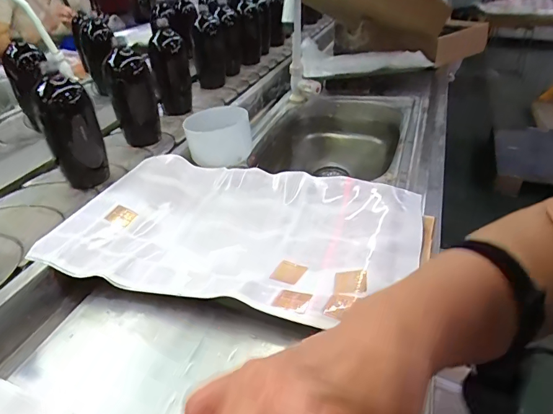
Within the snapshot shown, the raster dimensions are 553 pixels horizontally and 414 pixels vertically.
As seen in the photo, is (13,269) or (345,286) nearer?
(345,286)

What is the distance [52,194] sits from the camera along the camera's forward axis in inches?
26.67

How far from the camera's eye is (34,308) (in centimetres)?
48.4

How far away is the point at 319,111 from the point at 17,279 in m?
0.835

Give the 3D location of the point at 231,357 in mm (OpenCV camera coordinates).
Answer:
(-47, 156, 408)

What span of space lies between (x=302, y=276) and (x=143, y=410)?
222 millimetres

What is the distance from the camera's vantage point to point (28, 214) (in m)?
0.631

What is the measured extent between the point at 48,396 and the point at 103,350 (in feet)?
0.205

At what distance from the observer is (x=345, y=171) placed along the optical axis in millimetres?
889

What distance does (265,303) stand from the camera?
17.09 inches

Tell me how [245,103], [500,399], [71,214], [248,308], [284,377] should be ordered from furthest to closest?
[245,103]
[71,214]
[248,308]
[500,399]
[284,377]

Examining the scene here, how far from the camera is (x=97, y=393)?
0.393 metres

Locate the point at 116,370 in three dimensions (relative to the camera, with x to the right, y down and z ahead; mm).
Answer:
(-166, 171, 409)

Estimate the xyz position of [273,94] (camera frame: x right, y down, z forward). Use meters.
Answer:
(-0.008, -0.332, 1.158)

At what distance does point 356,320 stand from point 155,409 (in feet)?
0.888

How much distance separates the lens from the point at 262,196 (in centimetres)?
64.8

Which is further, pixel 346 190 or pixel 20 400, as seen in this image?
pixel 346 190

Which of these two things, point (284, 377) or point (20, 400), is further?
point (20, 400)

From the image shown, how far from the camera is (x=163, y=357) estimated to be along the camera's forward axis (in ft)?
1.358

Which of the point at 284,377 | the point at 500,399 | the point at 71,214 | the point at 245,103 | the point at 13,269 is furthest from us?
the point at 245,103

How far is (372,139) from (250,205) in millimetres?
468

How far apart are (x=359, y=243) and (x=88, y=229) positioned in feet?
1.263

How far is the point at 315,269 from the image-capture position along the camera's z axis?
491 mm
